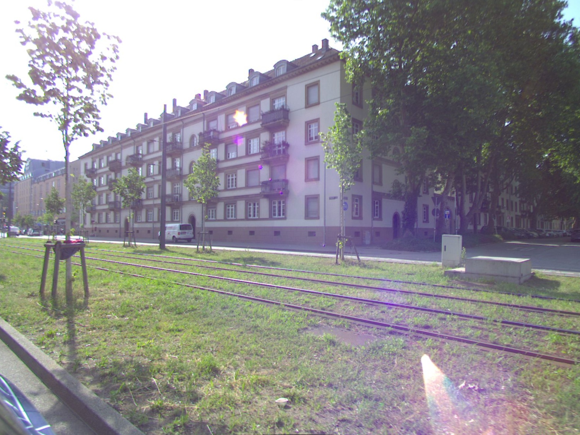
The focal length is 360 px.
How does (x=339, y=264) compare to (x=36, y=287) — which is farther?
(x=339, y=264)

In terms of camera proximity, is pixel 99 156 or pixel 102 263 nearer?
pixel 102 263

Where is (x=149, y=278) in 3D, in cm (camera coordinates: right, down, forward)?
(-430, 182, 1125)

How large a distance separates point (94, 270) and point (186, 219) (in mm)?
32084

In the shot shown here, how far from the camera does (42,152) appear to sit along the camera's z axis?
1999 cm

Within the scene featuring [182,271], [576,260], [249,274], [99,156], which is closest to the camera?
[249,274]

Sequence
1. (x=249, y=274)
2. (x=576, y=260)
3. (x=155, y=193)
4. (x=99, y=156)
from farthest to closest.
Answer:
(x=99, y=156)
(x=155, y=193)
(x=576, y=260)
(x=249, y=274)

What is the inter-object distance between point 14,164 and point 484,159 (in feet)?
134

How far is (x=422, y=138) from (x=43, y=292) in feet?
64.3

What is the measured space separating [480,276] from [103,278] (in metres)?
10.9

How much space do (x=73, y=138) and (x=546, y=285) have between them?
37.9 ft

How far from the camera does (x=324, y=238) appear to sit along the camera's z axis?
2925 cm

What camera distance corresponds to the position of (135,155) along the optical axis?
181ft

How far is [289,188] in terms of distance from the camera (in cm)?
3255

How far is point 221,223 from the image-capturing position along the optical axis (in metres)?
39.5

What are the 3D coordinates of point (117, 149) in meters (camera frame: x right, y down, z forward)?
(-28.13, -10.82, 59.81)

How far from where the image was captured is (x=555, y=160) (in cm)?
4437

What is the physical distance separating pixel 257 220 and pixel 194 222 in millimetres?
11230

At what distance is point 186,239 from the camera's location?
125 feet

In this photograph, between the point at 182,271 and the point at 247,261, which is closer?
the point at 182,271

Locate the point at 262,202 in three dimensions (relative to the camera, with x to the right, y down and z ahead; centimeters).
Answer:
(-267, -146, 3505)

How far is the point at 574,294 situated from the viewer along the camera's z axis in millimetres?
7958

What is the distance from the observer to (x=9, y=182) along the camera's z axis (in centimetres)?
1486
